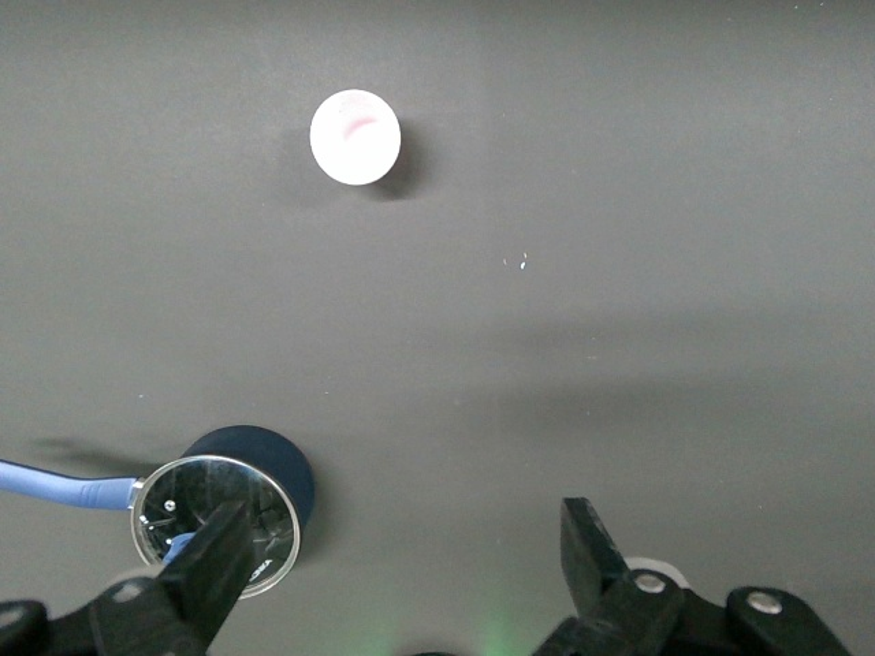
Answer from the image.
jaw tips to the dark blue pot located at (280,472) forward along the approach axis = 384 millimetres
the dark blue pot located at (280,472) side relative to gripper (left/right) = left
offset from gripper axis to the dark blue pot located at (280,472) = left by 160 millimetres; down by 118 millimetres
